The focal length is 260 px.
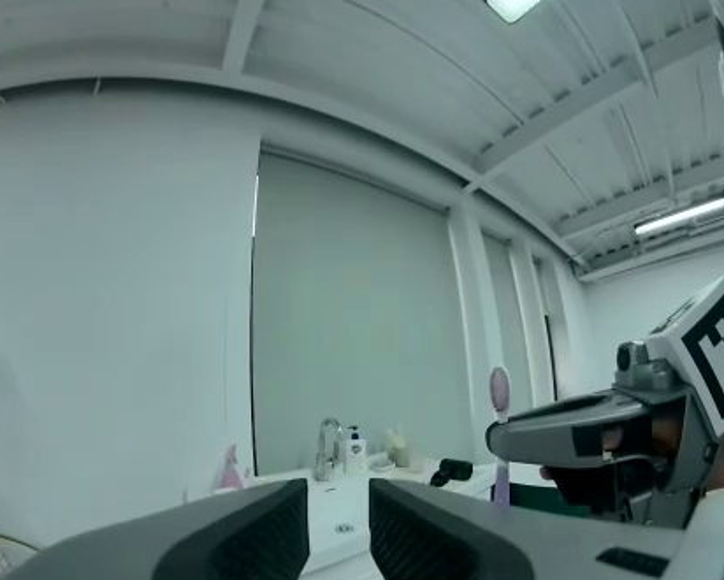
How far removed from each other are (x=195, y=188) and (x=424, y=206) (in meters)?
1.66

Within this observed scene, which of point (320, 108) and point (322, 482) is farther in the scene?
point (320, 108)

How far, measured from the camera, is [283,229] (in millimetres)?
1405

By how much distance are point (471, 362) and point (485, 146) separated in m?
1.71

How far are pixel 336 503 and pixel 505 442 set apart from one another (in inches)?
32.65

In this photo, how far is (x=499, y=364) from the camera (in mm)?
1782

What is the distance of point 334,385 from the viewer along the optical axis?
124.0 centimetres

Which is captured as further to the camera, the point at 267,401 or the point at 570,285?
the point at 570,285

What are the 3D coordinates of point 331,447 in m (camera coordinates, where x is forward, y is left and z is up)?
(0.934, 0.120, -0.628)

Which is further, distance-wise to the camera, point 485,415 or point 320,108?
point 485,415

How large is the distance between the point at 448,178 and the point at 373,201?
78.7cm

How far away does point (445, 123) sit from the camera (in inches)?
72.32

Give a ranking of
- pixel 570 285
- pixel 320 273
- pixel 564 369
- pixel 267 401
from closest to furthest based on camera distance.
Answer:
pixel 267 401
pixel 320 273
pixel 564 369
pixel 570 285

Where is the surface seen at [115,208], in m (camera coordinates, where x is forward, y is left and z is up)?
(0.865, 1.003, 0.400)

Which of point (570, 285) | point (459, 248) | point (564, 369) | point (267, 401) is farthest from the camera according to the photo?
point (570, 285)

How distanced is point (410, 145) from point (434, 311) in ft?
3.80

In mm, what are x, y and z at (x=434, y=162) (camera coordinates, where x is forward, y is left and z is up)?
(2133, -590, 1050)

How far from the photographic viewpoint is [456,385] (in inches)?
67.18

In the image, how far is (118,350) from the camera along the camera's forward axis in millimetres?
707

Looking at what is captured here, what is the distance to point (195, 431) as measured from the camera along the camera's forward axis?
0.74 meters

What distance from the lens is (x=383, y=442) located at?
49.99 inches

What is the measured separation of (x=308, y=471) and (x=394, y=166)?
1.92 m

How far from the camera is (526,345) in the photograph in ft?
7.76
